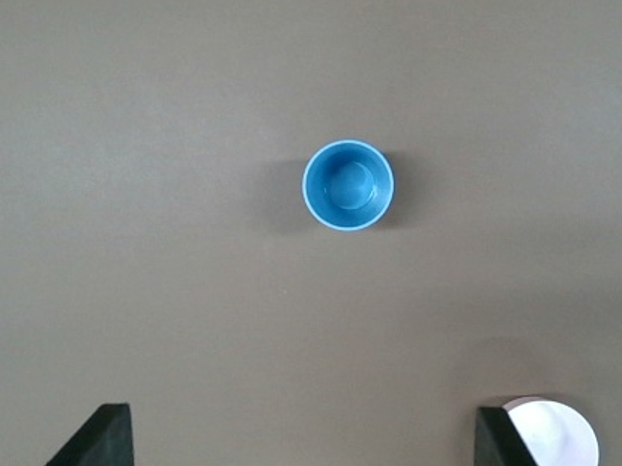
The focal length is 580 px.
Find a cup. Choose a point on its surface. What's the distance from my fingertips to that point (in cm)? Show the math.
Where the fingertips would meet: at (303, 441), depth ~ 16.4 cm
Cup: at (346, 181), depth ~ 61.6 cm
Forward = object depth - fingertip depth = 61.6 - 16.4 = 45.2 cm
Right of the fingertips ~ 1.7 cm
Down from the fingertips ~ -10.5 cm
Total distance = sqrt(forward**2 + right**2 + down**2) = sqrt(45.2**2 + 1.7**2 + (-10.5)**2) = 46.4 cm
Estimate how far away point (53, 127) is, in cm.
64.2
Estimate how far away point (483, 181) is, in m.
0.632
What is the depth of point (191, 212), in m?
0.643
